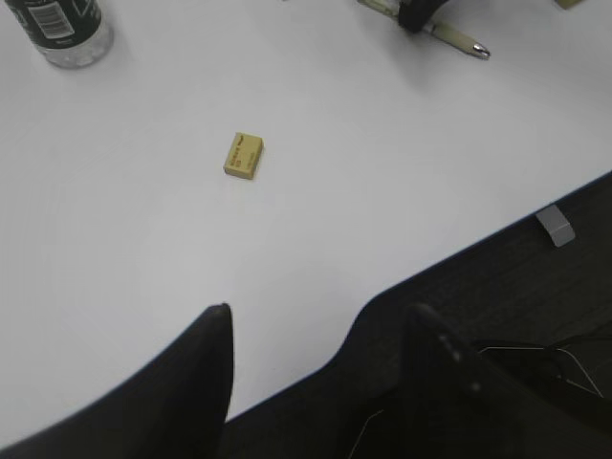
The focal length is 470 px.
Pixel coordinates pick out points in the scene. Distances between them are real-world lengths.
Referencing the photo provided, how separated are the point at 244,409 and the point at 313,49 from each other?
290 millimetres

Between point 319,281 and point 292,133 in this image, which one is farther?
point 292,133

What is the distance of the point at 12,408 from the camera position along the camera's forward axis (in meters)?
0.289

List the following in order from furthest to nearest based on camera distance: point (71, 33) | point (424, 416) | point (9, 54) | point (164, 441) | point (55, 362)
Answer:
point (9, 54)
point (71, 33)
point (55, 362)
point (424, 416)
point (164, 441)

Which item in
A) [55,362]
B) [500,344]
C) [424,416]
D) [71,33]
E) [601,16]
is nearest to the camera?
[424,416]

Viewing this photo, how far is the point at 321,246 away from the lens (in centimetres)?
33.7

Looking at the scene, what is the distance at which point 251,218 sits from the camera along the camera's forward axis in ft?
1.128

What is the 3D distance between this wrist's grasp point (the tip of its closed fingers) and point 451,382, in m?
0.043

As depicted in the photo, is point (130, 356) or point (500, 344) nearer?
point (130, 356)

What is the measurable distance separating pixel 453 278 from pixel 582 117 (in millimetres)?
675

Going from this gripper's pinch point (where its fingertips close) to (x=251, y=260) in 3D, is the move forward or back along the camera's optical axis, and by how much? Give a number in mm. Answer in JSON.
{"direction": "forward", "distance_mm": 211}

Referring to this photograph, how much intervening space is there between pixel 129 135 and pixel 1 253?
122 mm

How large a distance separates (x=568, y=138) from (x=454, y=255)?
0.142 metres

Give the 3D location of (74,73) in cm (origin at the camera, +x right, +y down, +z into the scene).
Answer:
(-19.0, -11.3, 39.0)

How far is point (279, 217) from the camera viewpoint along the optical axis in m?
0.345

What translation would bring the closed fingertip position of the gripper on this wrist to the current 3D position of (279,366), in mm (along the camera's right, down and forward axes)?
(-19, 68, 183)

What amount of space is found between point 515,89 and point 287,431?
0.757 m

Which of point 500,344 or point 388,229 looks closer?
point 388,229

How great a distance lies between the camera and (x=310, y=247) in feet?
1.103

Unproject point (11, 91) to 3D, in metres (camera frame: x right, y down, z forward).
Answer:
(-0.236, -0.096, 0.381)

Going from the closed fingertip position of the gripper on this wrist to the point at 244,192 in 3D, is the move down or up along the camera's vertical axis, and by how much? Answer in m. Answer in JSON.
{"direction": "up", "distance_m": 0.046}

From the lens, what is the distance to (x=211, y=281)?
32.4cm

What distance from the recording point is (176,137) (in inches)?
14.52

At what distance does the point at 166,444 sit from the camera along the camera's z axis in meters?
0.072

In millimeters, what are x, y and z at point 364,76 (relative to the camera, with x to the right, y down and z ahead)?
(50, -113, 397)

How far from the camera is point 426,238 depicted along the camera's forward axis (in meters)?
0.341

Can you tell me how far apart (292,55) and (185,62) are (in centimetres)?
9.0
